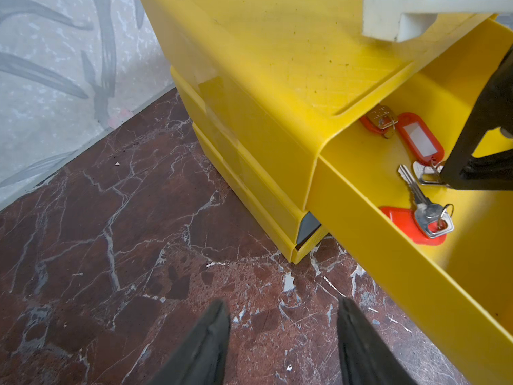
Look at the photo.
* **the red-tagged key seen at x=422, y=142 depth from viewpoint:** 0.181 metres.
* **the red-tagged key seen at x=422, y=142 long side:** 0.048 metres.
